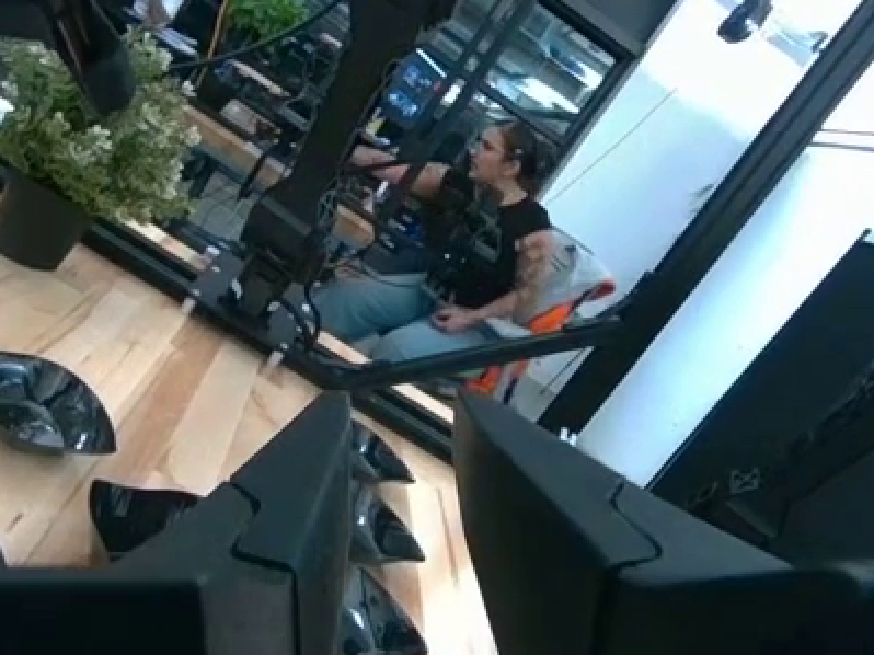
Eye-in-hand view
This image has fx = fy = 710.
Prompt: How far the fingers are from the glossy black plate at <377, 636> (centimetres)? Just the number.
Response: 36.1

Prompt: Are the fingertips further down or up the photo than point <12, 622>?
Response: up

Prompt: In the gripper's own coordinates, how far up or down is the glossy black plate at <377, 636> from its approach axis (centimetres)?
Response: down 27.5

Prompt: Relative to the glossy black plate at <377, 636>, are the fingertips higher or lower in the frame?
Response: higher

